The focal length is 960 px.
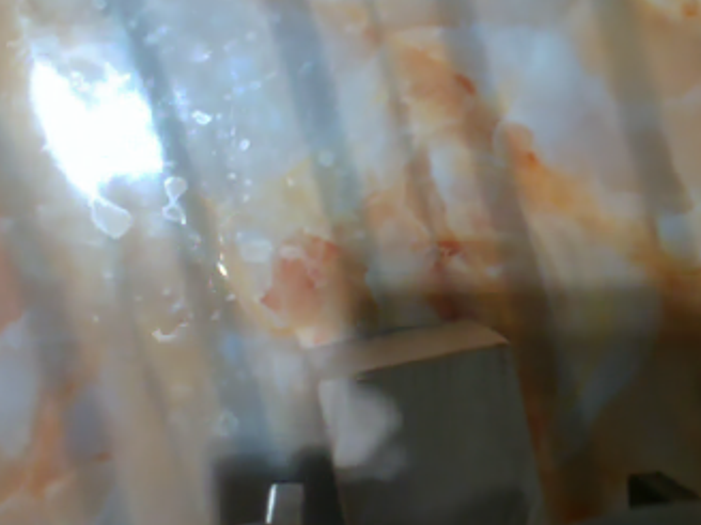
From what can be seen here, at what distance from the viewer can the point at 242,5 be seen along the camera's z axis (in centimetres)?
27.3

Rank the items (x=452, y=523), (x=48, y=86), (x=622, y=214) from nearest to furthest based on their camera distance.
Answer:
1. (x=452, y=523)
2. (x=48, y=86)
3. (x=622, y=214)

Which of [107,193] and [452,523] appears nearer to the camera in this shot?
[452,523]

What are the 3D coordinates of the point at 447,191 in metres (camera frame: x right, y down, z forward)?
(0.028, -0.021, 0.283)

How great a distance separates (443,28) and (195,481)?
0.15 meters

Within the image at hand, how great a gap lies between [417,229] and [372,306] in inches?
1.02

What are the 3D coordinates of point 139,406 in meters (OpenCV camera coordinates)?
(-0.061, 0.042, 0.277)

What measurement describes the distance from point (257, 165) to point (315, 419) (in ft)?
0.25

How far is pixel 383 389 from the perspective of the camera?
0.764 feet

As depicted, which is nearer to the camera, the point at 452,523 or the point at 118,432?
the point at 452,523

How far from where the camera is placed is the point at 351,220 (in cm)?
28.0

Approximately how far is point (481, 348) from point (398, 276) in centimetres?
5.3

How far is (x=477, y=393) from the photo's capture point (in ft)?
0.77

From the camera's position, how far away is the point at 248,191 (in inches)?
10.89

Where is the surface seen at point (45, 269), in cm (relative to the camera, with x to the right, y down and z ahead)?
(-8.7, 0.2, 27.1)

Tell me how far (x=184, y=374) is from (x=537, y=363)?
4.09 inches

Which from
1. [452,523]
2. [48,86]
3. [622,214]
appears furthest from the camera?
[622,214]

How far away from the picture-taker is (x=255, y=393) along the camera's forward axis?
0.919 ft

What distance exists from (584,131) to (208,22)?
113mm

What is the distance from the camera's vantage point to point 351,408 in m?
0.23

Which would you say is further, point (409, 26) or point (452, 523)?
point (409, 26)

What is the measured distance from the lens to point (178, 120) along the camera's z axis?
0.896 feet

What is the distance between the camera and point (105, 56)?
0.27 metres
